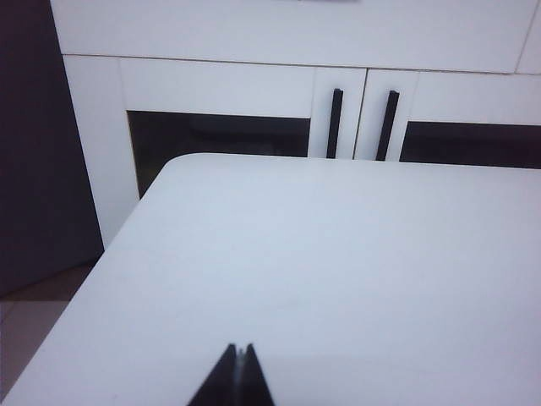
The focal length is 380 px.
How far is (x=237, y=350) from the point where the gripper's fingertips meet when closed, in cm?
15.9

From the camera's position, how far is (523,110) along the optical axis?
546mm

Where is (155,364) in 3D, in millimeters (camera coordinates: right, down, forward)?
(-74, 96, 232)

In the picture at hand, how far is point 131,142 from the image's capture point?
1.823ft

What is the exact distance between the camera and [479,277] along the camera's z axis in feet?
1.04

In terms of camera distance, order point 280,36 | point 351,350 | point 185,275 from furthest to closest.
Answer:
point 280,36
point 185,275
point 351,350

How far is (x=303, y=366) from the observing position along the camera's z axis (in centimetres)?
23.5

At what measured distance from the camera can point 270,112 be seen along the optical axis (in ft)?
1.77

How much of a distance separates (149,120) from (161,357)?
1.268 feet

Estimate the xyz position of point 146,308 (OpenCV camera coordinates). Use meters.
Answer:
(-0.092, 0.073, 0.271)

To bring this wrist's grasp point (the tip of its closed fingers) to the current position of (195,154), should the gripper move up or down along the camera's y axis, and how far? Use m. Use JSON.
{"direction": "up", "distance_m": 0.106}

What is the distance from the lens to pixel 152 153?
1.857 ft

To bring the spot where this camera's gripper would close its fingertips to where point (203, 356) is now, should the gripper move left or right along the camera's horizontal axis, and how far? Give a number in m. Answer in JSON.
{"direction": "left", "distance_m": 0.037}

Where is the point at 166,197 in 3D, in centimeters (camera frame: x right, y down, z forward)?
(-12.0, -0.7, 41.3)

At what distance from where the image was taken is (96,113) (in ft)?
1.75

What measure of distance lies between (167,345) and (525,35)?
55.6 cm

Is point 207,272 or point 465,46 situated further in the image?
point 465,46

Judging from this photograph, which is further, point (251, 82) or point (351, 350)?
point (251, 82)

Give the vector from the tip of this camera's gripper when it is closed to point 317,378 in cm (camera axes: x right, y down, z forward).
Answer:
(3.3, 6.6, 13.4)

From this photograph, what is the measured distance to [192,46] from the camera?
1.616 feet

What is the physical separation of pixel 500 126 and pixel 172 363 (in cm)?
54.6

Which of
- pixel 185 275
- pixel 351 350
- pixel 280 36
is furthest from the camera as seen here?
pixel 280 36

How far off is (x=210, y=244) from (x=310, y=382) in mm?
156

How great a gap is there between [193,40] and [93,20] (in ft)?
0.40

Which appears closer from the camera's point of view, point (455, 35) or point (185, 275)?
point (185, 275)

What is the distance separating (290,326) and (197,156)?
0.32 m

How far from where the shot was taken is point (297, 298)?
287mm
